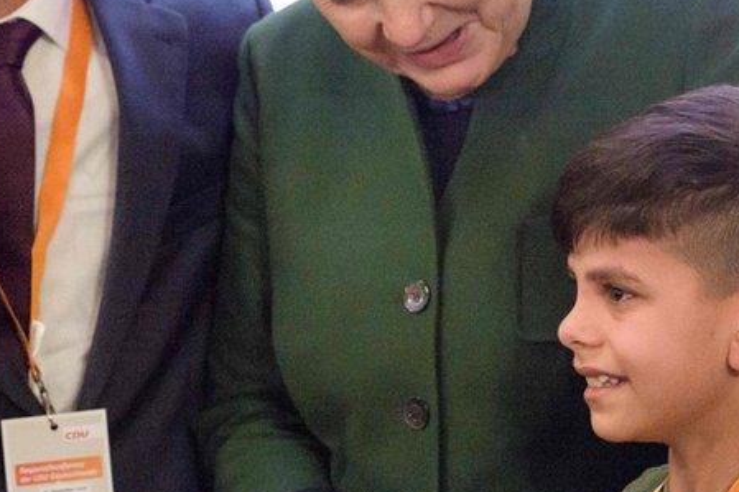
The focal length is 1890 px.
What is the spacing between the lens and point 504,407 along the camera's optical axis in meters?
1.54

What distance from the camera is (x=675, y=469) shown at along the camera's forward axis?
143 centimetres

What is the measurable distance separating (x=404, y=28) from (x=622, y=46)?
0.22 m

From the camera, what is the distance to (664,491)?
4.76 feet

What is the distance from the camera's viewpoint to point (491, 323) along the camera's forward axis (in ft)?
5.08

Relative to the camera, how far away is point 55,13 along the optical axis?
1.80 m

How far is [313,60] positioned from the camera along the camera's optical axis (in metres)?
1.68

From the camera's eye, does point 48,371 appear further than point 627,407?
Yes

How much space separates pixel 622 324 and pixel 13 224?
62 centimetres

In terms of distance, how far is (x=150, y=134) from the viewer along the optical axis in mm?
1741

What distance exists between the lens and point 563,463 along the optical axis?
1.56 m

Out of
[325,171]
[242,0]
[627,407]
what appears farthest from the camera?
[242,0]

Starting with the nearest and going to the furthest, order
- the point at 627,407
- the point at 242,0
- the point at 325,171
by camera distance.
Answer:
the point at 627,407 < the point at 325,171 < the point at 242,0

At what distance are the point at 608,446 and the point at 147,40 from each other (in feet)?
1.98

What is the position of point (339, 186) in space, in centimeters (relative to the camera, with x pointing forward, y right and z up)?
(161, -3, 5)

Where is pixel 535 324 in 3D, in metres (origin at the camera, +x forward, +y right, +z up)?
(1.54, 0.13, -0.06)

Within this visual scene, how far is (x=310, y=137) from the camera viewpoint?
1.65m

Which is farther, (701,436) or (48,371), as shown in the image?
(48,371)

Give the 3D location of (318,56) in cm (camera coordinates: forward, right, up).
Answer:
(168, -5, 17)

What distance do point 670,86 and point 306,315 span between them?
0.36 meters

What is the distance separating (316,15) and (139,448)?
42 centimetres

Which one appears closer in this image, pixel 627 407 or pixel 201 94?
pixel 627 407

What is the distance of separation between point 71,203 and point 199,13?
0.85 feet
